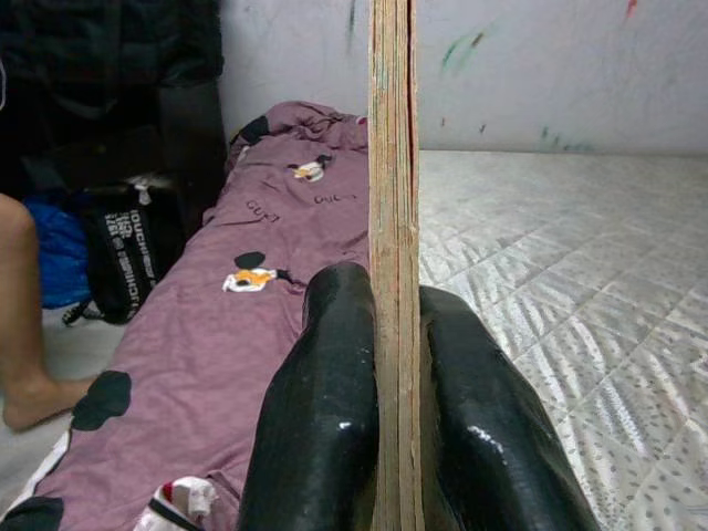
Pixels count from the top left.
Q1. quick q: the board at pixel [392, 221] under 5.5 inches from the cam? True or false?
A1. true

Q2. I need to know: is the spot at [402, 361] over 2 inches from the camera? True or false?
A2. true

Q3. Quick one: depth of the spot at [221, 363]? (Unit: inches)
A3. 23.5

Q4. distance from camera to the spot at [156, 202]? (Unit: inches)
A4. 46.9

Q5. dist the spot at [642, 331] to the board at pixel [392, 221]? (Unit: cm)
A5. 72.8

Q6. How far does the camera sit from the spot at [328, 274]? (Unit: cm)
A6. 9.3

